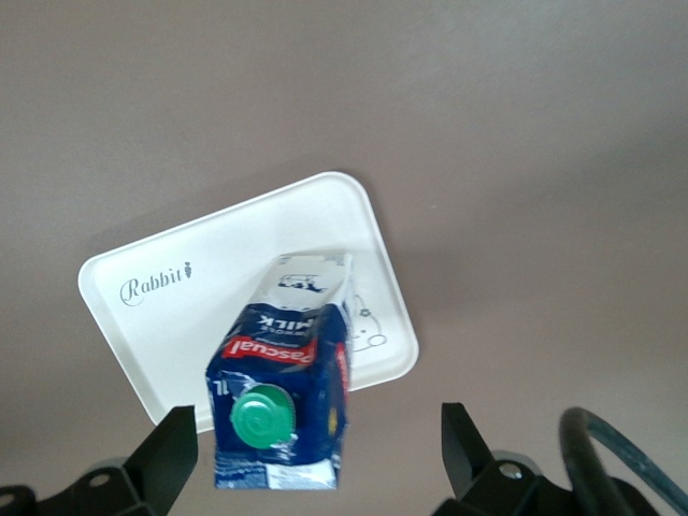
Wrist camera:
Which is the more distant of the milk located at (285, 376) and the surface at (540, 295)?
Answer:
the surface at (540, 295)
Which is the more distant of the surface at (625, 132) and the surface at (40, 400)?
Answer:
the surface at (40, 400)
Estimate depth: the surface at (514, 84).
Answer:
about 35.0cm
Along the viewing direction, how far away is the surface at (116, 191)?
Answer:
about 39.7cm
Report the depth value at the surface at (346, 158).
Answer:
about 37.6cm
What depth would a depth sensor at the camera report for the surface at (414, 167)?
Answer:
about 37.4cm
Tell me how far it is between the surface at (625, 132) and the milk located at (285, 376).
Answer:
about 34.9cm
